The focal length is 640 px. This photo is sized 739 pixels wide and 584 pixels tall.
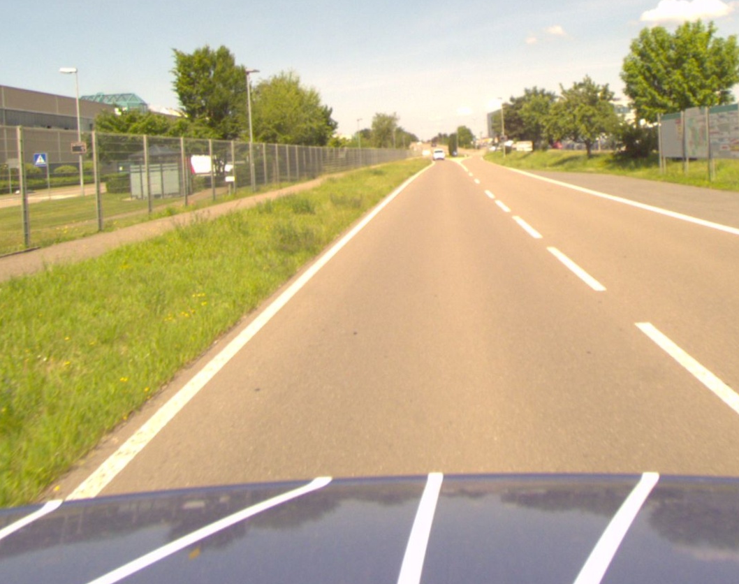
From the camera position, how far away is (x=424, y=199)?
69.3ft

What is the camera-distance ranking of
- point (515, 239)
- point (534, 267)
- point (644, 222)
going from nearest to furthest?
point (534, 267) → point (515, 239) → point (644, 222)

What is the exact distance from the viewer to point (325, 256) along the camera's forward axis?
1044 cm

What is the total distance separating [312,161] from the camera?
4000 centimetres

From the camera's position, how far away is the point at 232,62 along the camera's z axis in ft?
154

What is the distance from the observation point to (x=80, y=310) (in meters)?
6.96

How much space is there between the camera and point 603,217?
46.0 ft

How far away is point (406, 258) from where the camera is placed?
9.96 meters

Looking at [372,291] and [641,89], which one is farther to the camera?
[641,89]

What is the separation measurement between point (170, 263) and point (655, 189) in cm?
1739

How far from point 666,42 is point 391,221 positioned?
21746mm

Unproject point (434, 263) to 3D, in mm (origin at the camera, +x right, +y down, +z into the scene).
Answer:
(988, -422, 9377)

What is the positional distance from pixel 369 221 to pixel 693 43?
23.4 meters

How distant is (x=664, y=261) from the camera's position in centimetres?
867

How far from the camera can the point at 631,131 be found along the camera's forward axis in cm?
3469

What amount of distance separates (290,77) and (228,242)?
1504 inches

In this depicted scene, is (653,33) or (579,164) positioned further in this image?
(579,164)

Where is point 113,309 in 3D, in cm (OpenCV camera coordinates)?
(-263, 12, 715)

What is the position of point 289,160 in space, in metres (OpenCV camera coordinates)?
(-4.05, -6.84, 32.87)

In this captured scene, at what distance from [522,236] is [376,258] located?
328cm

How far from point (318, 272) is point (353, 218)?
6.23 metres

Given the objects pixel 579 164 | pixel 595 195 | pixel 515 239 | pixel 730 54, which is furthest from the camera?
pixel 579 164
